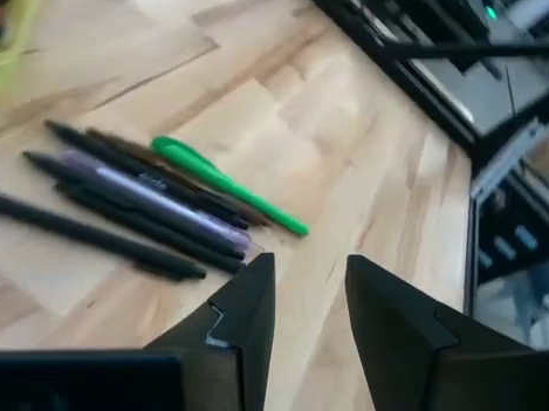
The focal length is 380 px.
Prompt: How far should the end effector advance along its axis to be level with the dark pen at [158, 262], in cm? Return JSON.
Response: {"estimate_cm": 10.2}

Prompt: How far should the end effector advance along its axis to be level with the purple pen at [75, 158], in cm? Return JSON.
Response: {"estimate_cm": 12.8}

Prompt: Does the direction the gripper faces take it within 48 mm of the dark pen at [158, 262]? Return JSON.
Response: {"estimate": false}

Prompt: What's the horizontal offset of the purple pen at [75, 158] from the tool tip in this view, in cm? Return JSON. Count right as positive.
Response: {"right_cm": -13.3}

